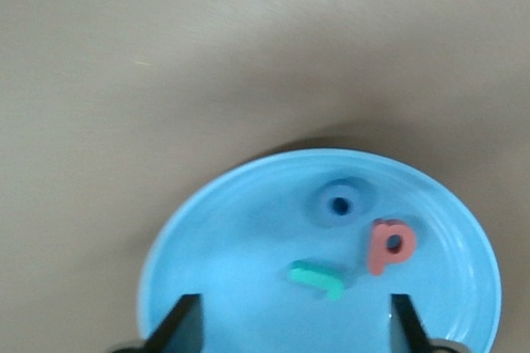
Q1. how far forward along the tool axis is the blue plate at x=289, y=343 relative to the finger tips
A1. 3.0 inches.

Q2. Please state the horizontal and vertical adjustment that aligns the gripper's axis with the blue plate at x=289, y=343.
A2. Left 0.4 inches / down 2.3 inches.

